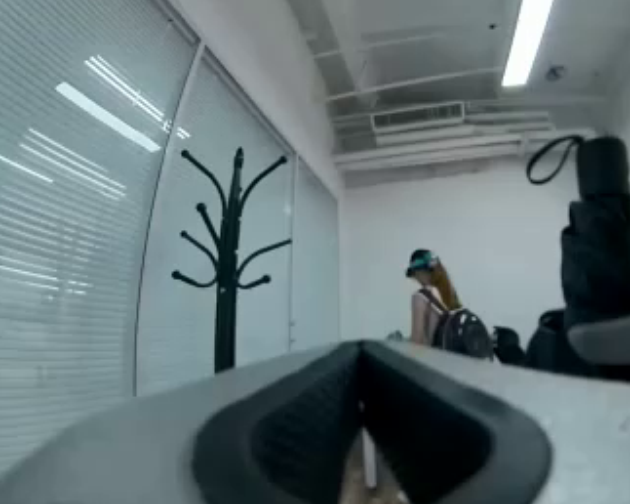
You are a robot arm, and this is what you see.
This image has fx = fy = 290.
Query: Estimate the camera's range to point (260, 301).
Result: In this image, the depth of point (260, 301) is roughly 1.66 m.
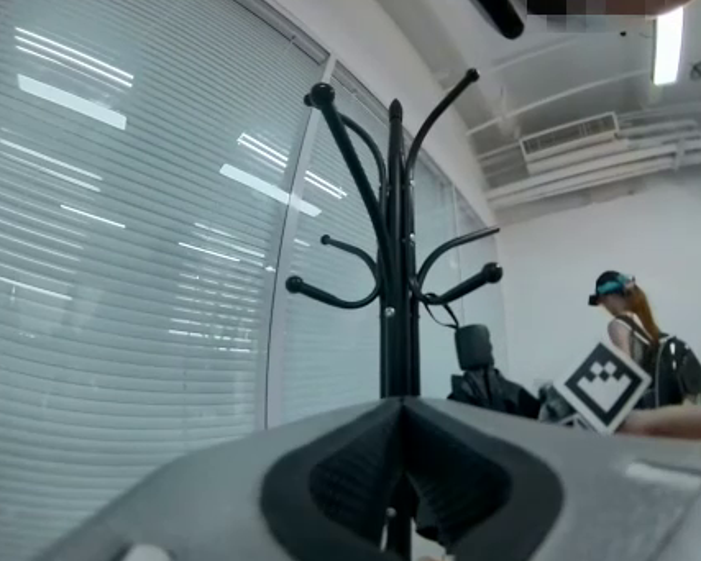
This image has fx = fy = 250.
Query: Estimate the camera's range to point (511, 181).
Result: In this image, the depth of point (511, 181) is roughly 2.43 m.
